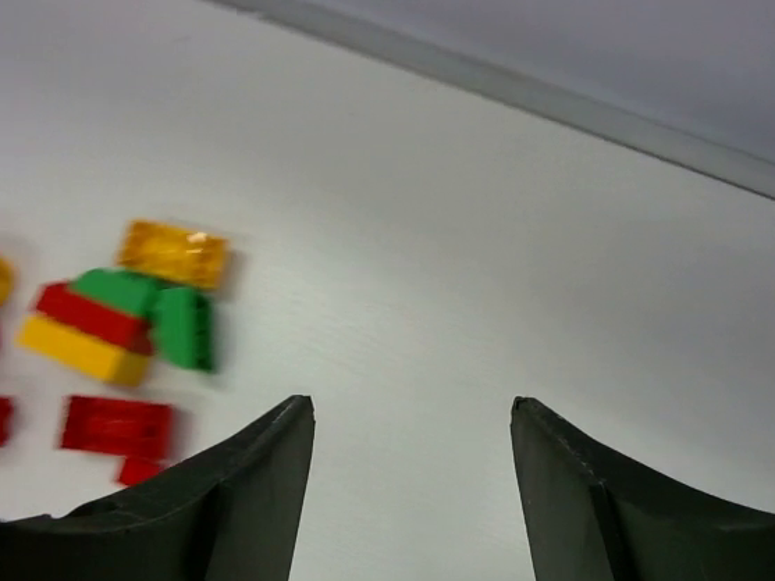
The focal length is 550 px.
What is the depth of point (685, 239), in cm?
31.9
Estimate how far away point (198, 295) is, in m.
0.32
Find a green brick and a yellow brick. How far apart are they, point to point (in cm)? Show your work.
Green brick: at (125, 291), depth ≈ 30.6 cm
Yellow brick: at (48, 337), depth ≈ 30.4 cm
Gap across the image ≈ 5.0 cm
Depth gap = 30.6 - 30.4 = 0.2 cm
Distance = √(gap across the image² + depth gap²) = √(5.0² + 0.2²) = 5.0 cm
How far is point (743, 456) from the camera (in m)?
0.29
